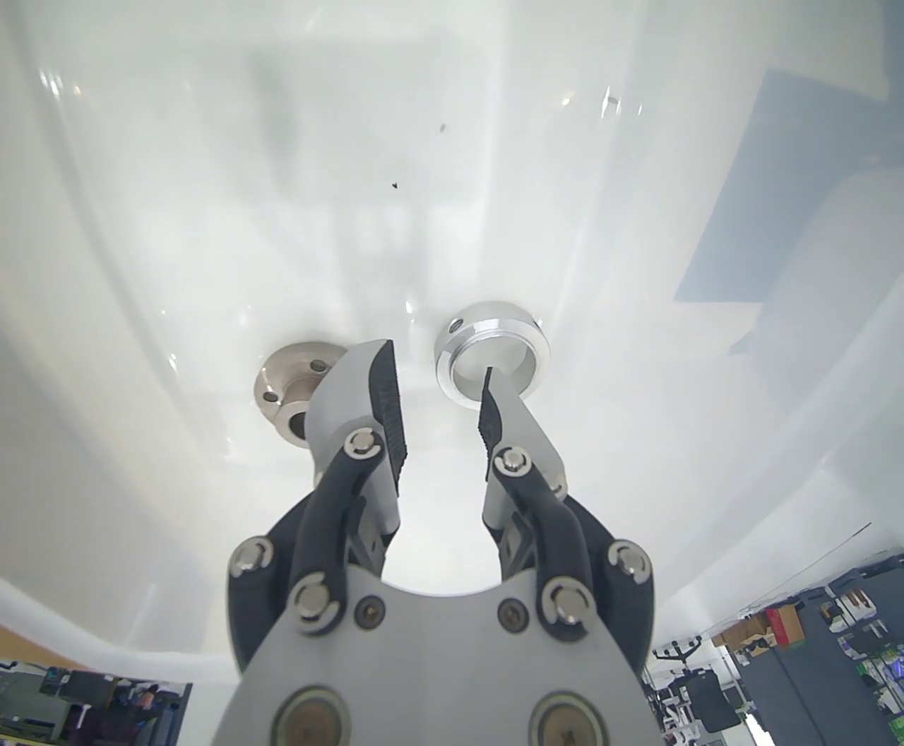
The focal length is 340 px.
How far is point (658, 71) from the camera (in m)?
0.095
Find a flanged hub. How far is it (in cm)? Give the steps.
Position in the image: (283, 389)
Edges: (275, 428), (310, 341)
Apparent size = sqrt((310 - 275)**2 + (428 - 341)**2) = 94 px
Actual size ~ 4.0 cm
Depth = focal length * actual size / apparent size = 340 * 4.0 / 94 = 14.5 cm
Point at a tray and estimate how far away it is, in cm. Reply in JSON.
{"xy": [211, 212], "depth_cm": 11.2}
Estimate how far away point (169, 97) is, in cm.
9.1
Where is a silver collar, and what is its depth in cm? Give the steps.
Position in the image: (494, 316)
Edges: (434, 364), (548, 340)
Apparent size = sqrt((548 - 434)**2 + (364 - 340)**2) = 116 px
Actual size ~ 4.8 cm
Depth = focal length * actual size / apparent size = 340 * 4.8 / 116 = 14.1 cm
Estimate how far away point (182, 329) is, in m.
0.137
